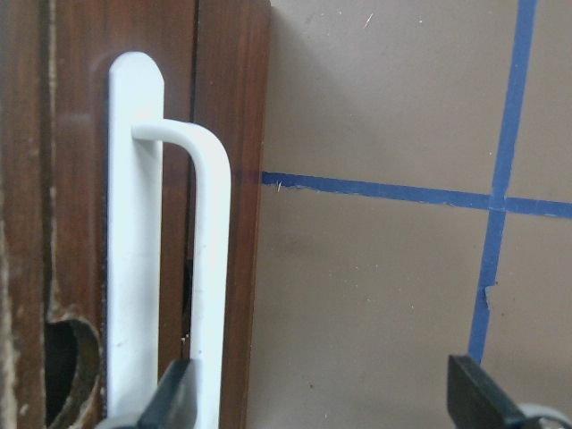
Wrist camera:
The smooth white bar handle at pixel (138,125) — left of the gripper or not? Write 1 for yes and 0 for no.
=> 1
